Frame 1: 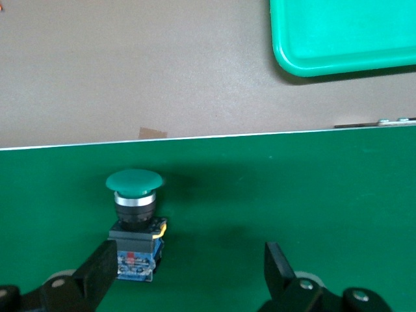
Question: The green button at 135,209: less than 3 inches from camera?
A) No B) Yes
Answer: A

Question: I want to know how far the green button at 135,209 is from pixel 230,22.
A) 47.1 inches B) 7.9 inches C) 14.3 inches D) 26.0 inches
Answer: B

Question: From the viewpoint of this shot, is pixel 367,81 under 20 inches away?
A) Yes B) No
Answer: A

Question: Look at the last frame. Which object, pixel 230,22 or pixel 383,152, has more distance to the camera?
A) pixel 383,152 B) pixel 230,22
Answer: B

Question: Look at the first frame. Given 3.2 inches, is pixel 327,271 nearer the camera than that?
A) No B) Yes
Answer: A

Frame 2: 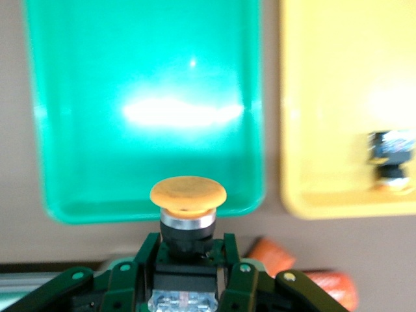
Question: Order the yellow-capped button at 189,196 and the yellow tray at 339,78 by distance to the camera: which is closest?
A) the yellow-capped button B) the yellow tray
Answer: A

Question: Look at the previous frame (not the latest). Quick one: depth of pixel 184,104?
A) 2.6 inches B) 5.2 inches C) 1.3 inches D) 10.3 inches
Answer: D

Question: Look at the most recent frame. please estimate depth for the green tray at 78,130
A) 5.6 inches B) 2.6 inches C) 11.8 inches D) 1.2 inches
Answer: C

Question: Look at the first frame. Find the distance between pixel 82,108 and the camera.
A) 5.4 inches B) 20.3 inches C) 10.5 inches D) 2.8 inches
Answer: C

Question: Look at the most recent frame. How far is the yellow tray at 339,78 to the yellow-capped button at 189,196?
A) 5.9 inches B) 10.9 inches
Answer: B

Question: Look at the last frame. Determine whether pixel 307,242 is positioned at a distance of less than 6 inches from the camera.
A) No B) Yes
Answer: A

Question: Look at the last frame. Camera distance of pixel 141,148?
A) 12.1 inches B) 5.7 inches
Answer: A

